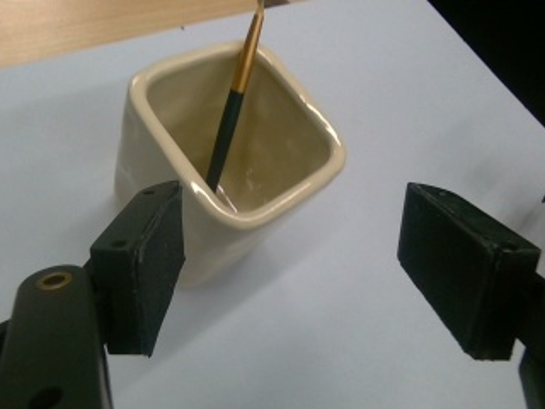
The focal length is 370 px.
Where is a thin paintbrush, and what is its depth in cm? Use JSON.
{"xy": [229, 121], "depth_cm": 18.3}
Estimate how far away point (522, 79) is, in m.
0.675
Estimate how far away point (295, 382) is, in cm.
23.0
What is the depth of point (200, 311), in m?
0.227
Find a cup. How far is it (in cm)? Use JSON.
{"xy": [286, 155], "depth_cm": 20.2}
